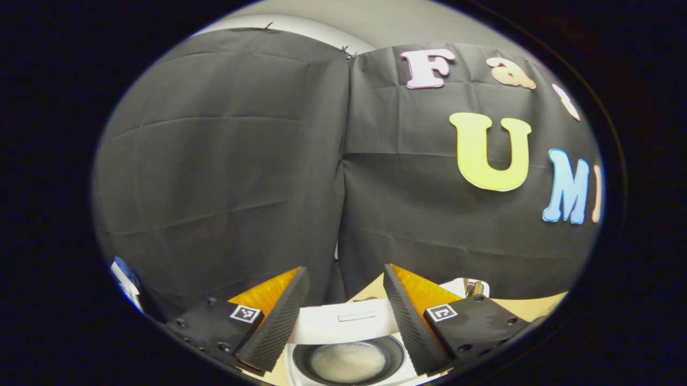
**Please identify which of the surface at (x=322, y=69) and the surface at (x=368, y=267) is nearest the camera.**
the surface at (x=322, y=69)

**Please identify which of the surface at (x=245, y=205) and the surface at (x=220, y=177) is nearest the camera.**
the surface at (x=220, y=177)

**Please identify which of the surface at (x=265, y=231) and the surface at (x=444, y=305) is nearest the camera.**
the surface at (x=444, y=305)

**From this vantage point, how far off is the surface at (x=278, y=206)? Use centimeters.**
60.0 cm

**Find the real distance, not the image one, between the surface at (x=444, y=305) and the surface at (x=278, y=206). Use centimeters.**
61.3 cm

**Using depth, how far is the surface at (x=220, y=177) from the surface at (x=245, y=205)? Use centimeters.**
14.3 cm

